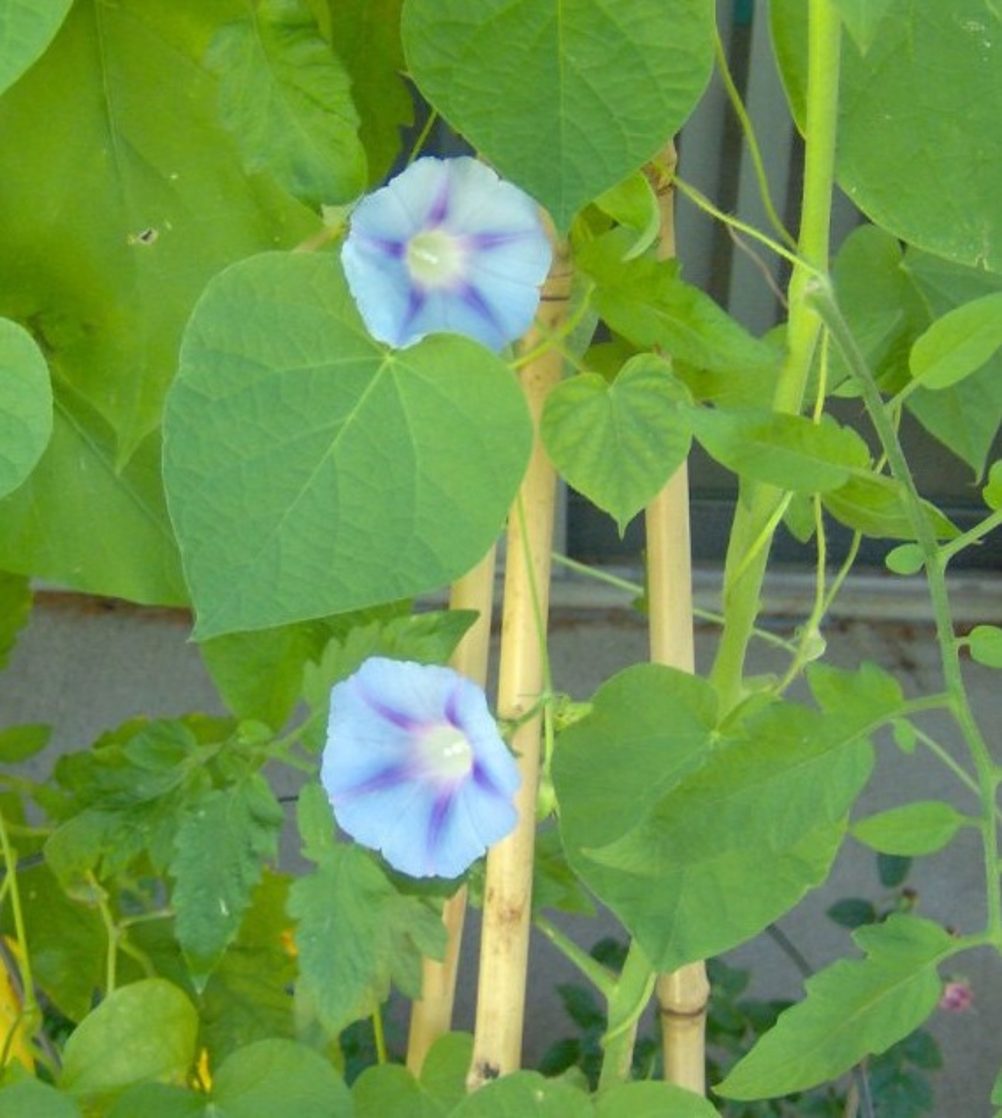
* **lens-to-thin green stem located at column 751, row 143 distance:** 786 mm.
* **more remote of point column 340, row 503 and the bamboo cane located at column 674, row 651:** The bamboo cane located at column 674, row 651.
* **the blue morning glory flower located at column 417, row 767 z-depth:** 782 mm.
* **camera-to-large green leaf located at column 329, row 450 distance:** 702 mm.
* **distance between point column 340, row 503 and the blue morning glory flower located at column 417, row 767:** 120 mm.
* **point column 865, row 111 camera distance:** 716 mm.
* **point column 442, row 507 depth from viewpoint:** 696 mm.
